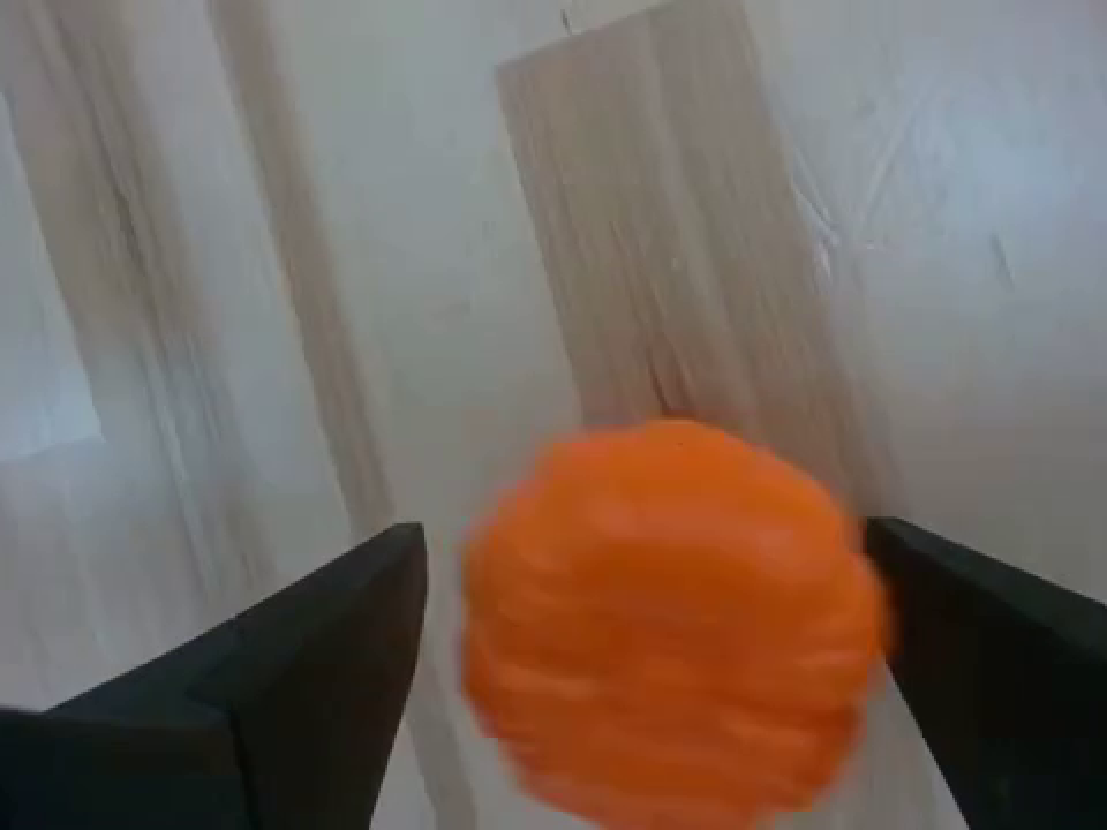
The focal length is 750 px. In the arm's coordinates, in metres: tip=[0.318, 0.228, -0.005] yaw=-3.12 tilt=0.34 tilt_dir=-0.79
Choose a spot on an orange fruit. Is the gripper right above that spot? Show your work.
Orange fruit: at (669, 619)
Going straight down, the gripper lands at: (648, 547)
Error right in the picture ≈ 0.006 m
Error up in the picture ≈ 0.000 m
Picture right, in the arm's axes = (cos(yaw), sin(yaw)) = (cos(-3.12), sin(-3.12)) = (-1.000, -0.022)
Picture up, in the arm's axes = (-sin(yaw), cos(yaw)) = (0.022, -1.000)
Move = error right × picture right + error up × picture up = 0.006 × (-1.000, -0.022) + 0.000 × (0.022, -1.000) = (-0.006, 0.000) m
Goal = tip + move = (0.318, 0.228) + (-0.006, 0.000) = (0.312, 0.228) m
Length of the move = √((-0.006)² + 0.000²) = 0.006 m
Lined up (within 0.02 m)? 0.006 < 0.02, so yes
